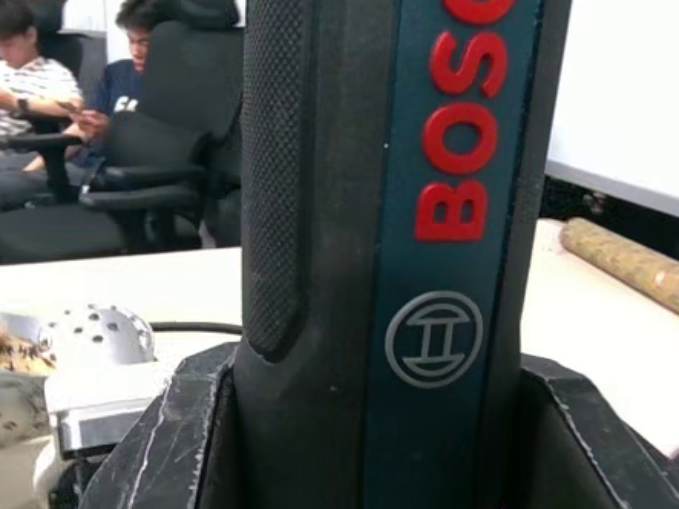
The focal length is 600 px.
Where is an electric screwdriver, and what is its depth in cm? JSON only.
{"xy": [403, 51], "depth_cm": 5.7}
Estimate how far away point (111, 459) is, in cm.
6.4
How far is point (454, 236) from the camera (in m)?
0.062
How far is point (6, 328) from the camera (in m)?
0.287
